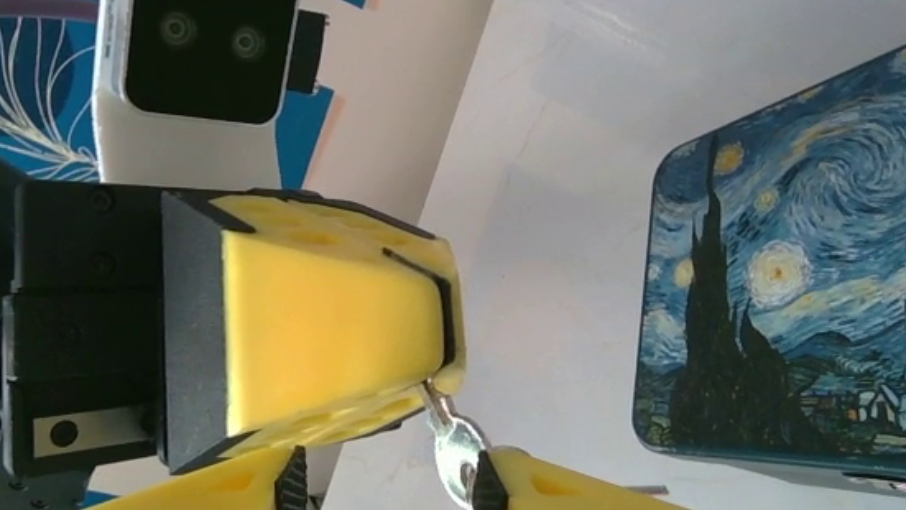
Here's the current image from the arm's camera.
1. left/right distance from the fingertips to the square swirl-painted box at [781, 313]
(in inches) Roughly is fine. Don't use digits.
Right: five inches.
